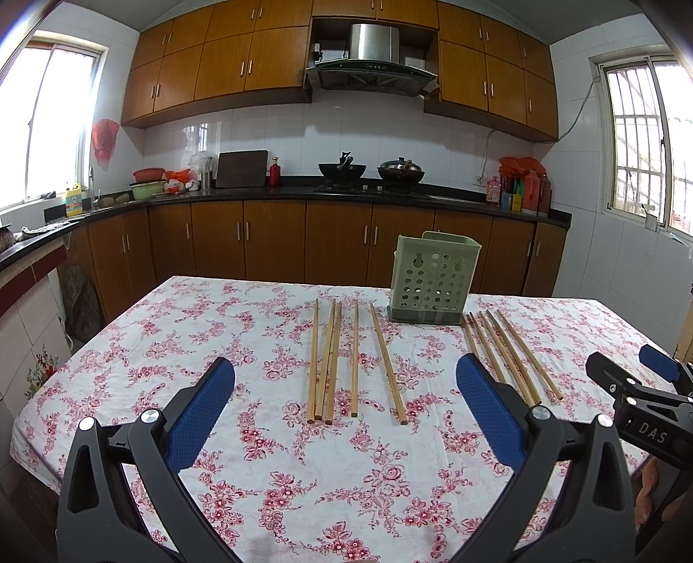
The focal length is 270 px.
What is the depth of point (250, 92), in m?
1.389
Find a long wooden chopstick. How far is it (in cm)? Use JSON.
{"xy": [381, 341], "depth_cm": 37.3}
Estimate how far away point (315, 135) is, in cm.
182.1
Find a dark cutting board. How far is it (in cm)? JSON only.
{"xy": [241, 169], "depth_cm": 183.1}
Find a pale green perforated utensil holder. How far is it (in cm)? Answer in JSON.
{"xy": [434, 268], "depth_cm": 39.2}
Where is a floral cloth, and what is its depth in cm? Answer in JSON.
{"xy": [364, 487], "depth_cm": 16.8}
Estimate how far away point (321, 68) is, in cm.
127.4
